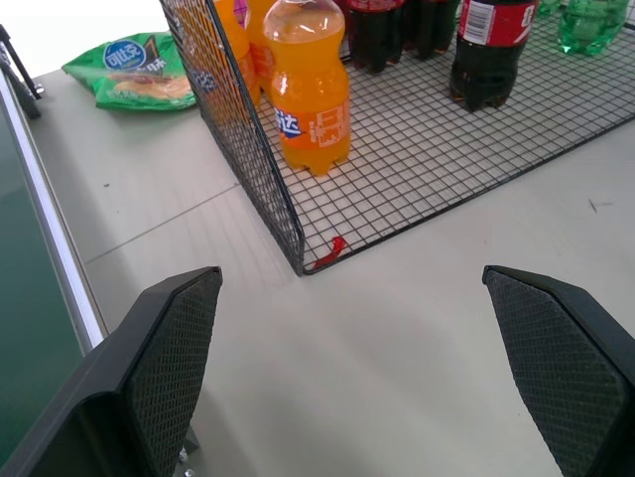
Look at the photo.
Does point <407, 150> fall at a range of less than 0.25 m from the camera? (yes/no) no
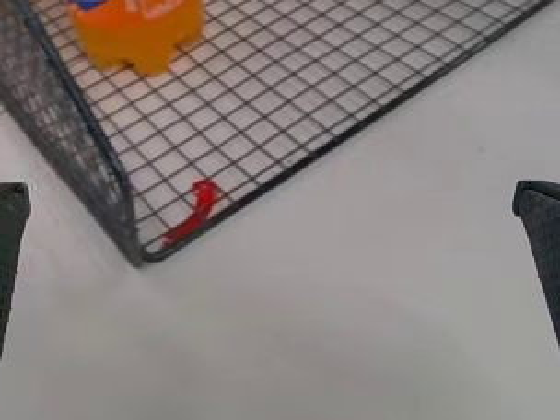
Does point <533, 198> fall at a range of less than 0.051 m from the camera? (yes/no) no
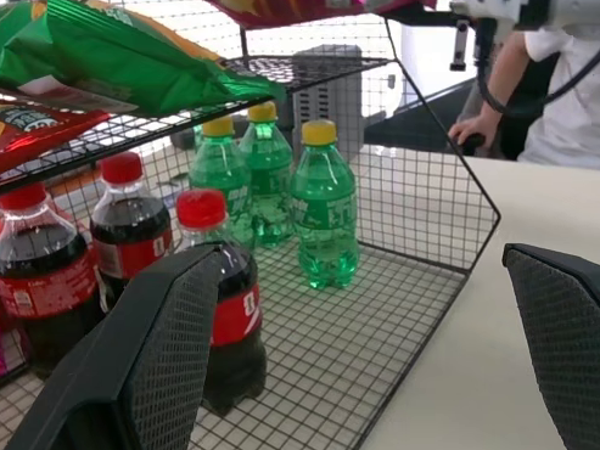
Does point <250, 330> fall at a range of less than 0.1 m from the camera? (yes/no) no
